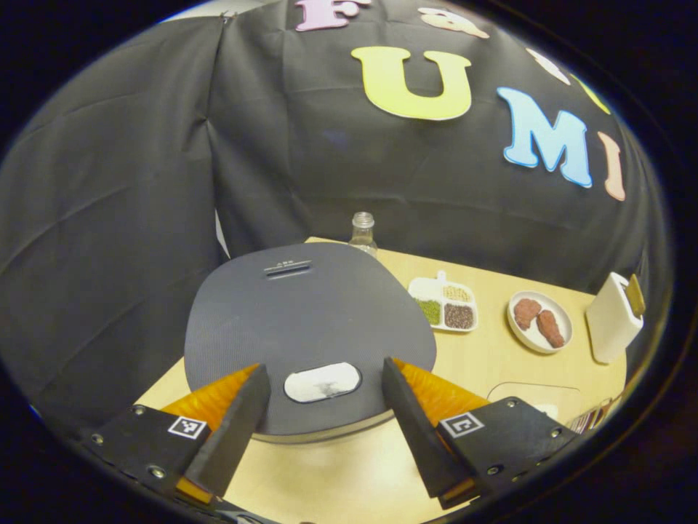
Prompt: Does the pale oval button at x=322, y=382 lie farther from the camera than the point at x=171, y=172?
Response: no

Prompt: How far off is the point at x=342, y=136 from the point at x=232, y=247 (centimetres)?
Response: 66.7 centimeters

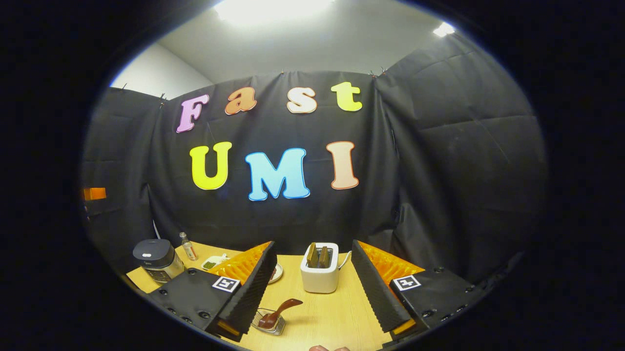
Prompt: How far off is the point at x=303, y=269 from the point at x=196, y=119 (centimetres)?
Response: 124.2 centimeters

